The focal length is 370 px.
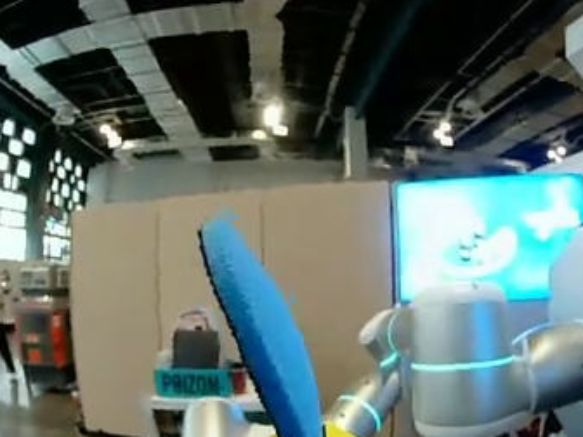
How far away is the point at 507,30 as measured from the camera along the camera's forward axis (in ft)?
12.42

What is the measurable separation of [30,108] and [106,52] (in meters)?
2.75

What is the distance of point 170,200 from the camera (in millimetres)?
2494

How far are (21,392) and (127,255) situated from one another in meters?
2.85

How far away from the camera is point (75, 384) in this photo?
142.20 inches

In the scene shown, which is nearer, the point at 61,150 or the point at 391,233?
the point at 391,233

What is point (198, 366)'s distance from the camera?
1.74 metres

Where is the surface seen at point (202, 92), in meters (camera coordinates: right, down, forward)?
(-1.607, -2.310, 6.249)

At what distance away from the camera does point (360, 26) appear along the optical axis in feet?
14.97

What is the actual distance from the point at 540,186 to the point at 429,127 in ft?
18.14

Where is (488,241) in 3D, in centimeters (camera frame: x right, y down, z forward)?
(100.4, 8.9, 168.8)

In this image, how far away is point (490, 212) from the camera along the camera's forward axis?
1697 millimetres

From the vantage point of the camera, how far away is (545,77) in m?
4.47

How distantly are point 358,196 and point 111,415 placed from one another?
2.47m

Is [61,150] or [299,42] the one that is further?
[61,150]

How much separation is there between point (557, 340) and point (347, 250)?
1850mm

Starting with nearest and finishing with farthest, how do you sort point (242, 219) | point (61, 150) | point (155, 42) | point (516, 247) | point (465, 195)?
point (516, 247) → point (465, 195) → point (242, 219) → point (155, 42) → point (61, 150)

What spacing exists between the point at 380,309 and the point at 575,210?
4.189 ft

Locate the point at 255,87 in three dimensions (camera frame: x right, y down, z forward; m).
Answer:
(-0.622, -2.271, 6.033)

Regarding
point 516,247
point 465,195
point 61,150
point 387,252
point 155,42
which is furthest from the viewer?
point 61,150

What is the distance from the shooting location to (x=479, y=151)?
6862mm

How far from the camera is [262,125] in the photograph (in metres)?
7.24

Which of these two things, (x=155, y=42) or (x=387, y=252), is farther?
(x=155, y=42)
